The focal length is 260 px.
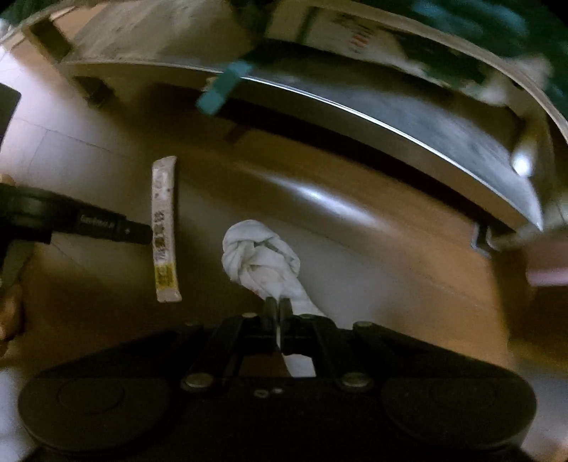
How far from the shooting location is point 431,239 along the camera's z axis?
23.6 centimetres

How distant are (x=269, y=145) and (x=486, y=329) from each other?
318mm

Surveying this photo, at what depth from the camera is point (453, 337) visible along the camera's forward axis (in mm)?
221

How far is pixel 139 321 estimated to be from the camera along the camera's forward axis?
227 mm

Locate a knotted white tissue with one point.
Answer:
(258, 256)

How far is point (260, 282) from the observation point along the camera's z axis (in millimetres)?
155

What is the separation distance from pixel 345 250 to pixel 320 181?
0.226 ft

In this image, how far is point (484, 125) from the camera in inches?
5.62

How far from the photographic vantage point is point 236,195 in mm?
243

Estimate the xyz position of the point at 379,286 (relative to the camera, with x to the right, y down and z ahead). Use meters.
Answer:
(0.094, 0.043, 0.231)

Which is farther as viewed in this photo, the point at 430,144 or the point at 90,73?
the point at 90,73

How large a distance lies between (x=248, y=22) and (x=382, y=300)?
0.268 metres

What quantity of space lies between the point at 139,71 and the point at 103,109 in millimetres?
162

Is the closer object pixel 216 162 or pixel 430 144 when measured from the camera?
pixel 430 144

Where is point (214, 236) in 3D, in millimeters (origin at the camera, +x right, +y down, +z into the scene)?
(-58, -3, 238)

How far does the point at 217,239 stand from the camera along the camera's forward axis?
238 millimetres

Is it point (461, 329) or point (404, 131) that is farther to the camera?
point (461, 329)

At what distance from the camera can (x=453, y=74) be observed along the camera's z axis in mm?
121
